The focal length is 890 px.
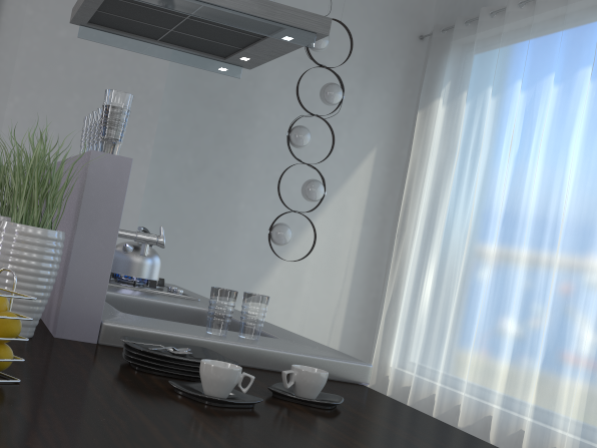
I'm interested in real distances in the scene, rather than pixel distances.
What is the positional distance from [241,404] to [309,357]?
2.22ft

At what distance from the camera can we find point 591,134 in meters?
5.01

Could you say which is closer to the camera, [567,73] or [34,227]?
[34,227]

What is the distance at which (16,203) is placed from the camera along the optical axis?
1906mm

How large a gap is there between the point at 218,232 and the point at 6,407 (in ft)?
17.7

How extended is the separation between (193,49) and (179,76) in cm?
227

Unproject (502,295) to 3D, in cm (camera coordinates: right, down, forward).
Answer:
(124, 43, 554)

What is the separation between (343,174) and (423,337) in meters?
1.48

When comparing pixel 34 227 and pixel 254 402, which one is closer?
pixel 254 402

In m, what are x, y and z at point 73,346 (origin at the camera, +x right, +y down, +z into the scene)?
(-0.50, 0.27, 1.95)

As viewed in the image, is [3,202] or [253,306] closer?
[253,306]

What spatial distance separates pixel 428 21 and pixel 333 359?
5.36 meters

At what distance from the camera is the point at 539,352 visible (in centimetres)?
516

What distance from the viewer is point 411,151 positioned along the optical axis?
276 inches

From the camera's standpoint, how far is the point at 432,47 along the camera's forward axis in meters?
6.89

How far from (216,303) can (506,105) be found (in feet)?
13.3

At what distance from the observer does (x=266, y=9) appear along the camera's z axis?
341cm

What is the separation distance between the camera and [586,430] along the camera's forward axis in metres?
4.62

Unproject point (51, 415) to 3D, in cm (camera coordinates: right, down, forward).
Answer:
(-35, 27, 123)

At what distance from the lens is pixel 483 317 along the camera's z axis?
221 inches

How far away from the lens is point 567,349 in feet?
16.1

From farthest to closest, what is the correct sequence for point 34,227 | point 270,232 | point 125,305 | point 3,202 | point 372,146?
point 372,146
point 270,232
point 125,305
point 3,202
point 34,227

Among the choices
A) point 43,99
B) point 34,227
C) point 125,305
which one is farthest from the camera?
point 43,99
